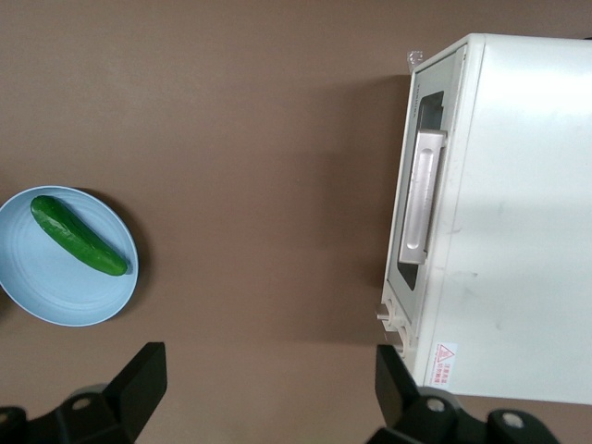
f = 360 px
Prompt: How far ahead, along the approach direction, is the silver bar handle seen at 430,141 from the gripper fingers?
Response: 7.7 in

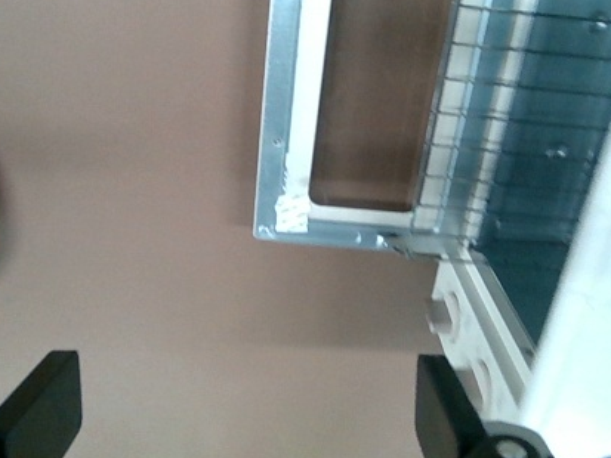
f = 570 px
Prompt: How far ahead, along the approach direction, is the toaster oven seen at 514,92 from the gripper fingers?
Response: 10.2 in

